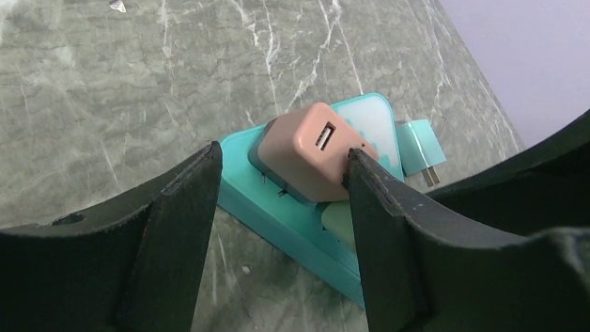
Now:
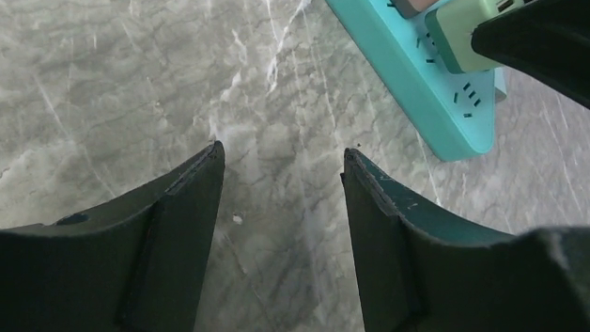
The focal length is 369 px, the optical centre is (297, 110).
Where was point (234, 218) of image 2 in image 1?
[243, 268]
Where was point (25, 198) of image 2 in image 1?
hidden
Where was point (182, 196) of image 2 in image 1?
on the gripper
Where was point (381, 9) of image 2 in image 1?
moved
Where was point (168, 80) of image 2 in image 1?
[197, 149]
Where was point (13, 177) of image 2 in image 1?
hidden
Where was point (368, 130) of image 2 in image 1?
hidden
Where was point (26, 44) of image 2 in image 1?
[96, 116]
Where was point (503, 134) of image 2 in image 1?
hidden
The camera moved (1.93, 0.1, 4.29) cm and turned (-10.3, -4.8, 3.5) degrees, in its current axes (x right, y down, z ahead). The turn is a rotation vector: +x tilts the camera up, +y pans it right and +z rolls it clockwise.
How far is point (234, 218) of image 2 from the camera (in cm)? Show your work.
Match in image 1: (243, 268)
Lens distortion: small
With the camera's turn undone = (243, 268) rotated by (10.3, 4.8, -3.5) degrees = (284, 195)
Shift in x = 284 - 234 = 50 px
Pixels from centre = 284 - 297 = -13 px
Depth = (focal length × move right - pixels from centre × move ahead) / shift = (369 × 1.93 - (-13) × 4.29) / 50 = (712.17 - (-55.77)) / 50 = 767.94 / 50 = 15.4 cm
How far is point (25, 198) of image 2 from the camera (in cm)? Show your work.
Match in image 1: hidden, so can't triangulate
Estimated depth ≈ 11.7 cm
